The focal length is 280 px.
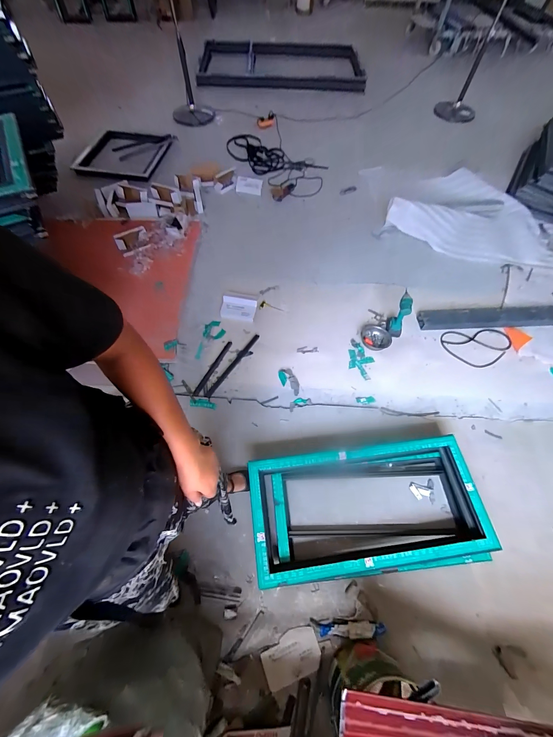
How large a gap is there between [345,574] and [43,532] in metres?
1.213

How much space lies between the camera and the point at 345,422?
1491 millimetres

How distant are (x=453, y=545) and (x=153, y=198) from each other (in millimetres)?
2916

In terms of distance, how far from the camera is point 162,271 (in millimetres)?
2026

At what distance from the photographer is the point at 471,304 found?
208.9cm

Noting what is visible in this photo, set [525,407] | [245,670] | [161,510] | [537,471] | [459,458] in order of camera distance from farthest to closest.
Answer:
[525,407]
[537,471]
[459,458]
[245,670]
[161,510]

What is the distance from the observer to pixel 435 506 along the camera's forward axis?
4.273ft

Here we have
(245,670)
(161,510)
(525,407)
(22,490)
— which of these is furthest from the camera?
(525,407)

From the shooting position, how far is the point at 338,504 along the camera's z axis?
1.292 meters

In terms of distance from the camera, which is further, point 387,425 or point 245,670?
point 387,425

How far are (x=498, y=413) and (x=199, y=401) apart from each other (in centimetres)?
167.0

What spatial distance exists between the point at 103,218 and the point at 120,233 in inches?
12.68

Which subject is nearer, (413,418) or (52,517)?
(52,517)

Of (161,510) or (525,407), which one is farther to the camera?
(525,407)

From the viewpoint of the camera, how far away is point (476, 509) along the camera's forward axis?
3.994ft

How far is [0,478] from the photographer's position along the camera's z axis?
0.554ft

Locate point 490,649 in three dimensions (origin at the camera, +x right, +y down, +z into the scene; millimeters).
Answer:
(870, 1148, 1074)

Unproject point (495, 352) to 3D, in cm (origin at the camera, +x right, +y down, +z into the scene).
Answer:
(134.9, -8.5, 173.9)

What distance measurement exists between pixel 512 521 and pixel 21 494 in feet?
6.129

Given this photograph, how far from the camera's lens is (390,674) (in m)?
0.795

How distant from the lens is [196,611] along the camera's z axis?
42.15 inches

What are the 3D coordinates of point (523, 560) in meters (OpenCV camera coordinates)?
(1.130, 0.882, 1.231)

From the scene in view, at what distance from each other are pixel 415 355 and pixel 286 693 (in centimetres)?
169.9
